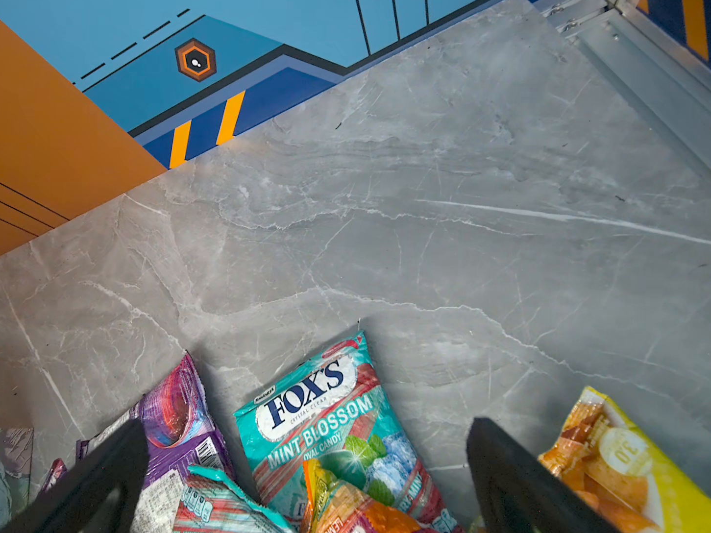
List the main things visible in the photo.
Several candy or snack packets in purple, teal, orange and yellow, a grey marble-patterned surface, blue and orange panels, a metal rail and dark gripper fingers are visible.

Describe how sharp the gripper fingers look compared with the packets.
The dark gripper fingers are blurry, while the packets look fairly sharp.

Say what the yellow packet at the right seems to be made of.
It seems to be made of thin, shiny plastic film.

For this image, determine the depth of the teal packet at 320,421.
Around 26 cm.

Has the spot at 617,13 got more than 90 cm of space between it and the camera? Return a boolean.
false

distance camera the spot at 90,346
Roughly 38 cm.

